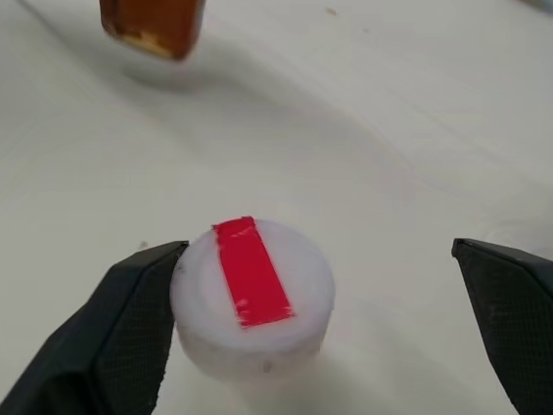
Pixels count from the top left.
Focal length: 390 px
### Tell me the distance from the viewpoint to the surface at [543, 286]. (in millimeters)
68 millimeters.

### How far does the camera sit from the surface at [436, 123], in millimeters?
303 millimeters.

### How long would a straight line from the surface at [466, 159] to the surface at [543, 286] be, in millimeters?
240 millimeters.

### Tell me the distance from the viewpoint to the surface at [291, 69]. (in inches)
12.1 inches.

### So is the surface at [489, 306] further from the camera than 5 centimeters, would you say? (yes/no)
Yes.

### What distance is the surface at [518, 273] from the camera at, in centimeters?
7.4 centimeters.

